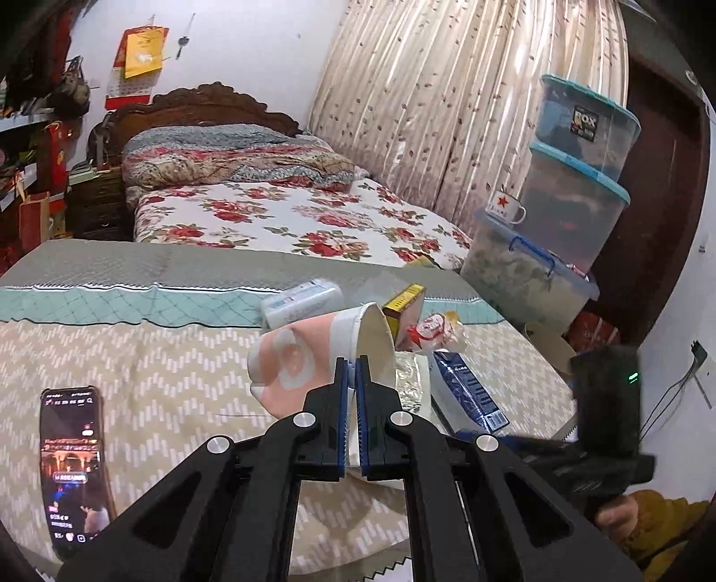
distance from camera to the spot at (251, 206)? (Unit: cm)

~98 centimeters

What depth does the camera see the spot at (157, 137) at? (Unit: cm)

~119 centimeters

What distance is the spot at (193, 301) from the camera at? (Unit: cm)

~33 centimeters

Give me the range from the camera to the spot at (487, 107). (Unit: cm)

~109 centimeters

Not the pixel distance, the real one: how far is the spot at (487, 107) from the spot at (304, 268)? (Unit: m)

~1.43 meters

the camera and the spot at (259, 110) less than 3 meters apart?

yep

